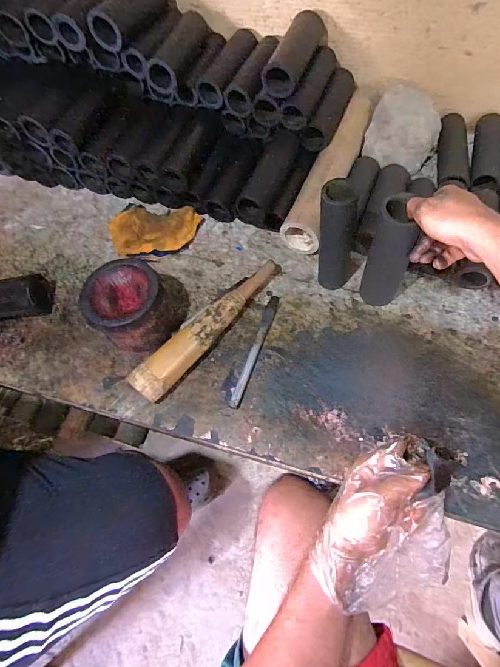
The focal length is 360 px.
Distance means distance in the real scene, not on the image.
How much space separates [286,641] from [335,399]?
26.1cm

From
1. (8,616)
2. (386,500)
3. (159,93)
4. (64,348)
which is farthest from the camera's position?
(159,93)

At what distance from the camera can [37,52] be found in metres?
0.70

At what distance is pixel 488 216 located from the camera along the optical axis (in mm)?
312

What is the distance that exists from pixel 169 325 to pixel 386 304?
0.34 m

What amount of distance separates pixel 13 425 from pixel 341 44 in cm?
116.8

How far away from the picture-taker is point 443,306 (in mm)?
538

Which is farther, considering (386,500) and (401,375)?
(401,375)

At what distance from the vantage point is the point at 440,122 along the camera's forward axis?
2.112ft

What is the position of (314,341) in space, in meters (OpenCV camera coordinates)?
(0.102, 0.012, 0.535)

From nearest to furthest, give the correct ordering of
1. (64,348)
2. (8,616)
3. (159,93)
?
(8,616)
(64,348)
(159,93)

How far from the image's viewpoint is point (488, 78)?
60.5cm

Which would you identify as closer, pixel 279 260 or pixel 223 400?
pixel 223 400

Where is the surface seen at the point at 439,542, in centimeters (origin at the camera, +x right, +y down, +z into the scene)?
(20.2, 22.0, 36.5)

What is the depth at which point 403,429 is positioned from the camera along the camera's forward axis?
46.2 cm

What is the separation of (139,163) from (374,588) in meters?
0.70

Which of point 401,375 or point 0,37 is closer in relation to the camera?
point 401,375

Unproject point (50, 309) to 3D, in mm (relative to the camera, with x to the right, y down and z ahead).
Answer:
(-313, -41, 612)

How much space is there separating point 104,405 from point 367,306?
416mm

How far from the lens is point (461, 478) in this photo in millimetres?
429

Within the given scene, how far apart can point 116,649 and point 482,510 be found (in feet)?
2.75

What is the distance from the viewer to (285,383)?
50.9cm

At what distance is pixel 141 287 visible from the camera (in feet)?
1.72
